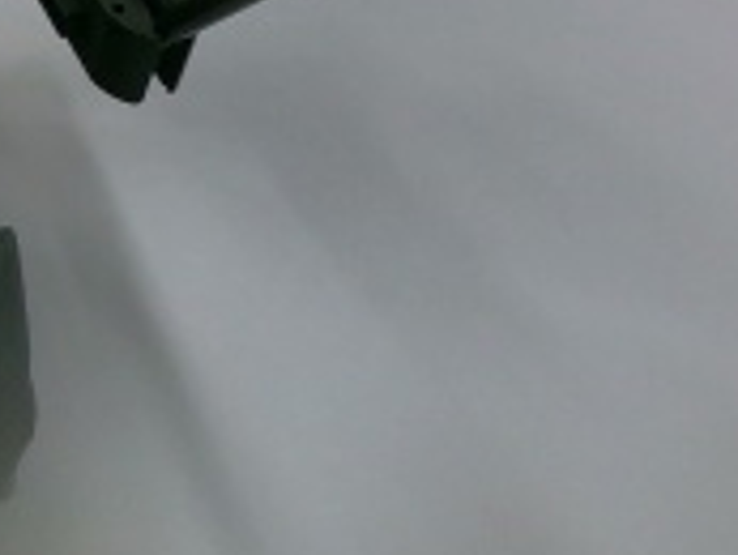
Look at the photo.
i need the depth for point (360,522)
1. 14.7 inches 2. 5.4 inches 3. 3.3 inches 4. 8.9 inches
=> 4
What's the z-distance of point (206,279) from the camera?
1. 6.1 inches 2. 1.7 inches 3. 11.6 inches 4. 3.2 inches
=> 3
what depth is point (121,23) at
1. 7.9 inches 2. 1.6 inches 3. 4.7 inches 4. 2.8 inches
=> 1
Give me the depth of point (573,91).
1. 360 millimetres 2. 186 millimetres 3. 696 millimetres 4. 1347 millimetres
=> 1
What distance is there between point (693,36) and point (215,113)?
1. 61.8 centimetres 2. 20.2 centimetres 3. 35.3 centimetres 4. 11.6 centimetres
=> 2
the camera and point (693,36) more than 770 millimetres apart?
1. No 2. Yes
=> 1
